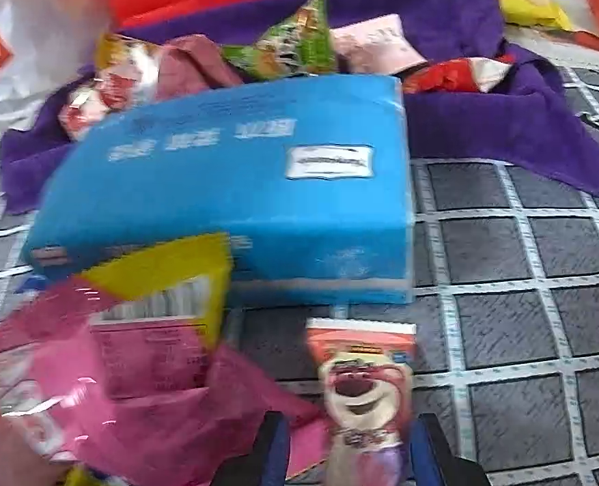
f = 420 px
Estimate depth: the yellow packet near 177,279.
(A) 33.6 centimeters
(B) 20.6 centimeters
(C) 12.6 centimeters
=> (C) 12.6 centimeters
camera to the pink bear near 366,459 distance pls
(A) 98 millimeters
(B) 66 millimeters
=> (A) 98 millimeters
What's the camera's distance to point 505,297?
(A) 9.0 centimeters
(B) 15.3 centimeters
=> (B) 15.3 centimeters
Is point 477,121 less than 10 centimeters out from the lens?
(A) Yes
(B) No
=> (B) No
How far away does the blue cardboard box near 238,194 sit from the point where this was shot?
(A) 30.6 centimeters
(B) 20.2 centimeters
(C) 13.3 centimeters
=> (C) 13.3 centimeters
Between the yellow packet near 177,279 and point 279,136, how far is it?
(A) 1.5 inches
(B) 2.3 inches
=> (B) 2.3 inches
